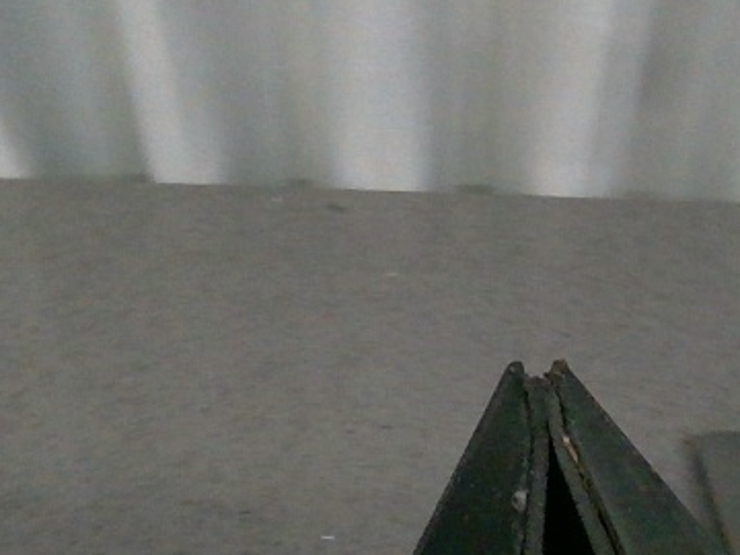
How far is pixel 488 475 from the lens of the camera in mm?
77

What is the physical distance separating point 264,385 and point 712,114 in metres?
0.359

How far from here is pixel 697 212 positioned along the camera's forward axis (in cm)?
58.0

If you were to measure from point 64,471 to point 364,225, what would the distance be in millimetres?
251

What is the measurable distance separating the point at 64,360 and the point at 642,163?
0.404 metres

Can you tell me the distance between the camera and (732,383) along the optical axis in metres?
0.443

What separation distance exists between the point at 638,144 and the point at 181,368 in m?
0.348

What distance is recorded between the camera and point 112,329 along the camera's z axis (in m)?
0.490

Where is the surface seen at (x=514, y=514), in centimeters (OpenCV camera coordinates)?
(1.3, 2.1, 7.2)

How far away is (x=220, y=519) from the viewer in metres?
0.385

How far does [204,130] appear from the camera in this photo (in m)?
0.595

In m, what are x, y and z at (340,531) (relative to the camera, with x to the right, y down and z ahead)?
(-0.012, 0.113, 0.378)

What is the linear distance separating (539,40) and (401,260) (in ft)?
0.567

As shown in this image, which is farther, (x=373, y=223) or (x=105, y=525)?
(x=373, y=223)

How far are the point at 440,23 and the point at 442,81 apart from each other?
0.042 m

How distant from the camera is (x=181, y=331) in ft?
1.597

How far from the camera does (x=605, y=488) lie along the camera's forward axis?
7.5cm

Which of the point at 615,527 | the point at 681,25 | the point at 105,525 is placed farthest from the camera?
the point at 681,25

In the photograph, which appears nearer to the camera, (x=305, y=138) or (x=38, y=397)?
(x=38, y=397)

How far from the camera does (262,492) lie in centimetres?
39.7

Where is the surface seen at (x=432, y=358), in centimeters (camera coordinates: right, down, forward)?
(3.6, 4.5, 46.4)

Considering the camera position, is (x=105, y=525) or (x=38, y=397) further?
(x=38, y=397)

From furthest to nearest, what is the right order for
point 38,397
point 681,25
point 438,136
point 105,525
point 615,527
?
point 438,136
point 681,25
point 38,397
point 105,525
point 615,527
